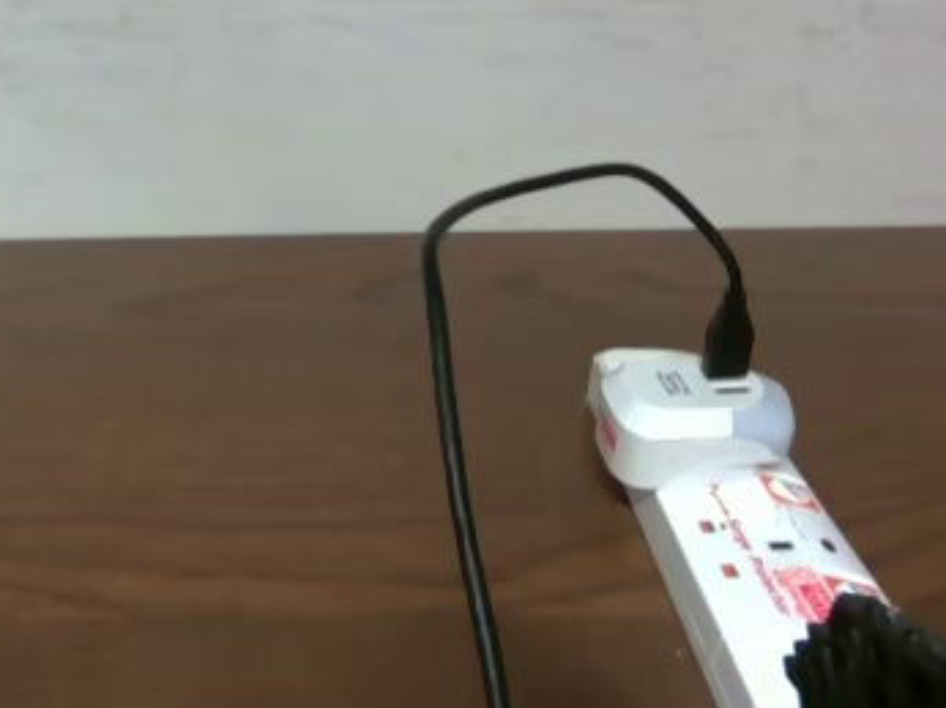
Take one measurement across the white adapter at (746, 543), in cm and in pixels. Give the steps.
True size ≈ 6.5 cm
Endpoints: (664, 581), (824, 508)
Size in the image = √((824 − 664)² + (581 − 508)²) = 176 px
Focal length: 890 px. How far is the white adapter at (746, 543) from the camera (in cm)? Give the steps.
Distance = focal length × true size ÷ size in the image = 890 × 6.5 ÷ 176 = 32.9 cm
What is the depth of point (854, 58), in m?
0.56
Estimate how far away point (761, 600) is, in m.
0.29
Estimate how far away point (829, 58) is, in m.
0.56
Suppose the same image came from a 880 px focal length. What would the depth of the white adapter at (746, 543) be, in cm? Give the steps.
Distance = focal length × true size ÷ size in the image = 880 × 6.5 ÷ 176 = 32.5 cm
